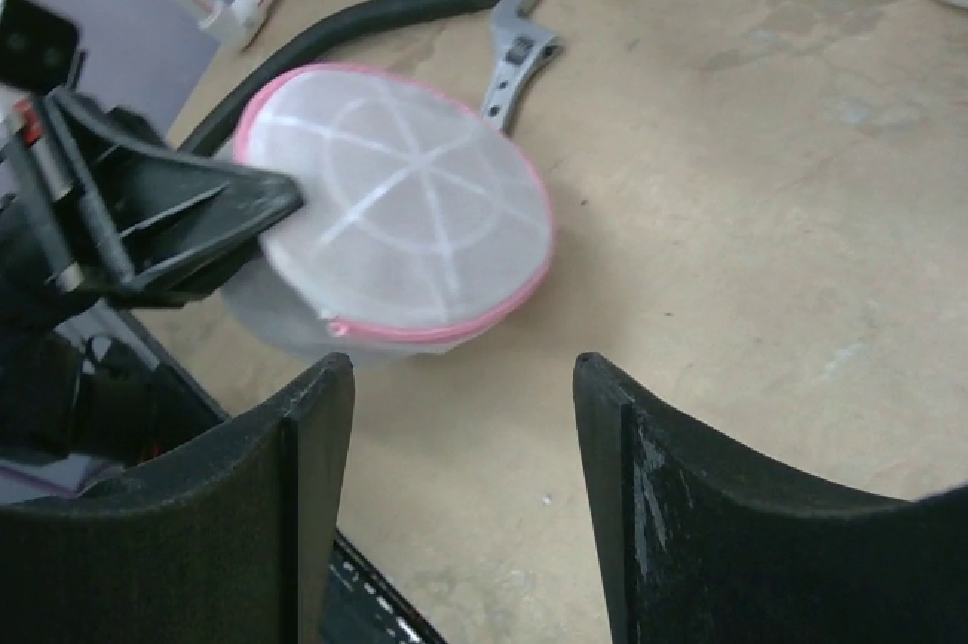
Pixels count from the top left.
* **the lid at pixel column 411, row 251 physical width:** 153 mm
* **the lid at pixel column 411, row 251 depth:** 293 mm
